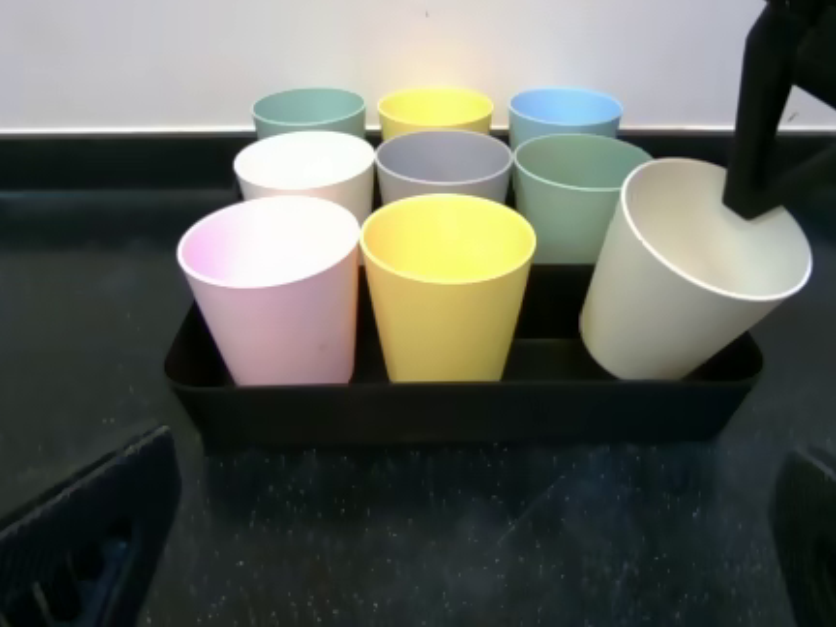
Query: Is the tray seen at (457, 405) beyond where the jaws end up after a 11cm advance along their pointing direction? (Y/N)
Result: Y
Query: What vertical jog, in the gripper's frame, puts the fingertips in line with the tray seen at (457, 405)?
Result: 9.2cm down
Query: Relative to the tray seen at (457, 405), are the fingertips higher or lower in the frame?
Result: lower
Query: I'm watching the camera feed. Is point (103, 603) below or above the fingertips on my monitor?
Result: below
